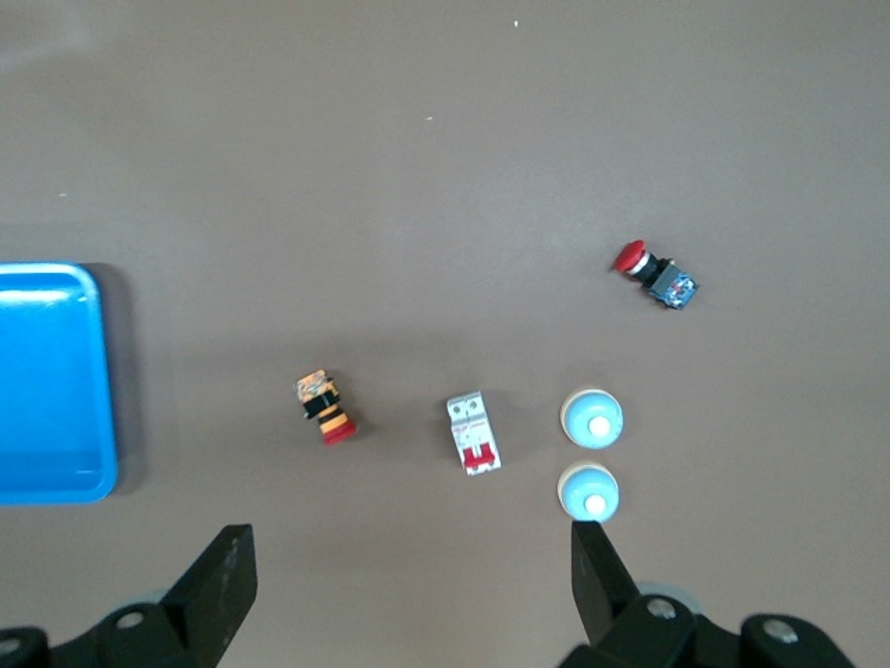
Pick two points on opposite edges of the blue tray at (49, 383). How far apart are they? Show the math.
Real size ≈ 26.4 cm
Edges: (59, 263), (59, 503)
Apparent size = 503 - 263 = 240 px
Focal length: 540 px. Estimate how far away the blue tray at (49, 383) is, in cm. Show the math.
Distance from the camera = focal length × real size / apparent size = 540 × 26.4 / 240 = 59.4 cm
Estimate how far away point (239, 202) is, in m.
0.57
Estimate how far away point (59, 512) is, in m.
0.62
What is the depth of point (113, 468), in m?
0.58
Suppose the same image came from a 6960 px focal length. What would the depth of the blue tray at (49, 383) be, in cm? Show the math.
Distance from the camera = focal length × real size / apparent size = 6960 × 26.4 / 240 = 765.6 cm
